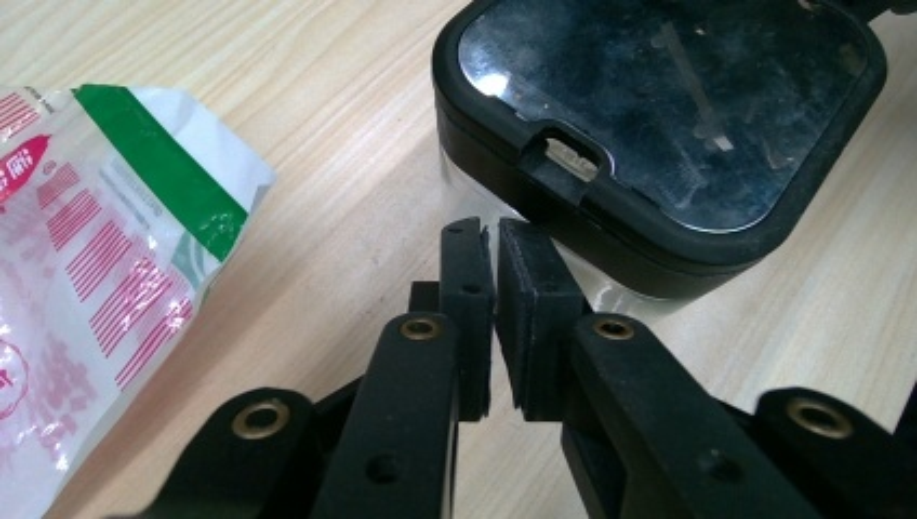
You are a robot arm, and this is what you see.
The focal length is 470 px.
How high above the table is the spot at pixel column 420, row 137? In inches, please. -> 0.0
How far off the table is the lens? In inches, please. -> 6.2
